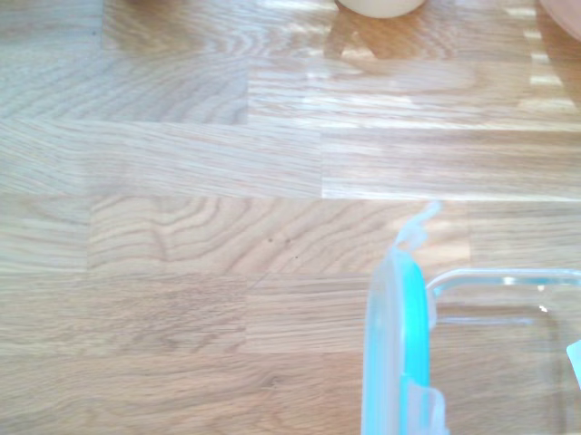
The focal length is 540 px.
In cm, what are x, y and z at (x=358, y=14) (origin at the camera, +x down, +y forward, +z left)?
(-14.9, 39.5, -4.3)

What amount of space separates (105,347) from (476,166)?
0.272 metres

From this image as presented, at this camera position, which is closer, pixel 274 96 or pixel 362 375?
pixel 362 375

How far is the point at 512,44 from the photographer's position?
1.310 feet

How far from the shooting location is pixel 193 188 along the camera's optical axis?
36.2cm

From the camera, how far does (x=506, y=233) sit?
37.3 centimetres

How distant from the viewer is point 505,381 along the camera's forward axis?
35.4 centimetres

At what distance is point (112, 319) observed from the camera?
343 mm

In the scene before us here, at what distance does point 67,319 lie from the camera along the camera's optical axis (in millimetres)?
341

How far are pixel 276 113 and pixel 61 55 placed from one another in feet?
0.494

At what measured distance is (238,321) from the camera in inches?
13.73

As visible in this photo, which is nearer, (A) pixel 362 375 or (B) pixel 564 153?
(A) pixel 362 375

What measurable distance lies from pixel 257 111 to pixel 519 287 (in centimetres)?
21.3

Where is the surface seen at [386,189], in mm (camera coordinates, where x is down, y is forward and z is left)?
(-21, 372, -60)

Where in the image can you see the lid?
[397,352]

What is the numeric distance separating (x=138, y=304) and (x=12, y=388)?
8.8cm

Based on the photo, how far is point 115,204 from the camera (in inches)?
14.04

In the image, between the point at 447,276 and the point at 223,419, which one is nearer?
the point at 223,419
